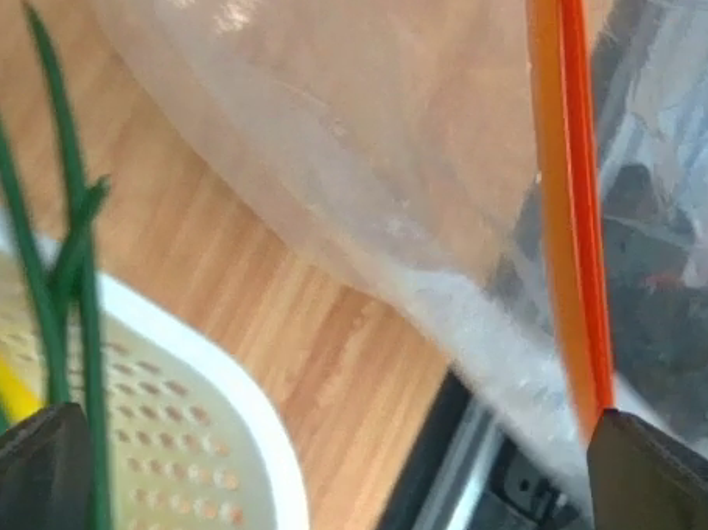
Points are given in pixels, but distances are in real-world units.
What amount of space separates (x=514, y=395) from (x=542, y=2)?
0.361 meters

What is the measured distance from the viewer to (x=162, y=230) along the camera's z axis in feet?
1.237

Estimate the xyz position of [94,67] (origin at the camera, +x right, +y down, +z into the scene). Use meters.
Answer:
(-0.093, -0.070, 0.362)

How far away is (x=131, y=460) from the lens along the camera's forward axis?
0.339 meters

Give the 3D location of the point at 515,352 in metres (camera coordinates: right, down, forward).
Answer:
(0.077, 0.042, 0.484)

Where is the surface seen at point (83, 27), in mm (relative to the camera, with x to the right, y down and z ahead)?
(-96, -84, 360)

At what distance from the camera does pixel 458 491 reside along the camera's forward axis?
473mm

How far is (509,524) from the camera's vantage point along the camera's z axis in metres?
0.487

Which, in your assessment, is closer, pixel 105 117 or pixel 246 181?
pixel 105 117

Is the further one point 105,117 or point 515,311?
point 515,311

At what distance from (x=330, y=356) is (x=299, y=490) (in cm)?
12.5

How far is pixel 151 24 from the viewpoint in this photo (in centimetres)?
37.8

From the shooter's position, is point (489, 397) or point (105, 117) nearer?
point (105, 117)

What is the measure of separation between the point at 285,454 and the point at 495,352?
19.8cm

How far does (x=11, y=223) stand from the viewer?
0.812 ft

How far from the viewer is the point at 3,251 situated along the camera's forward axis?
25.0 cm

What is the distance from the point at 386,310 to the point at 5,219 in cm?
22.2

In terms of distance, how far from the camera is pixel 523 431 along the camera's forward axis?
49.2cm

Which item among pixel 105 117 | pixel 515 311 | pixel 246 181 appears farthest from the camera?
pixel 515 311

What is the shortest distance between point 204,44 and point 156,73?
0.025m

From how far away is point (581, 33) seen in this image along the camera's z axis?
146 millimetres

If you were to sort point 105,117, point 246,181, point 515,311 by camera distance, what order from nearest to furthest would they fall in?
point 105,117 < point 246,181 < point 515,311

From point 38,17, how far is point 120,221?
77 millimetres
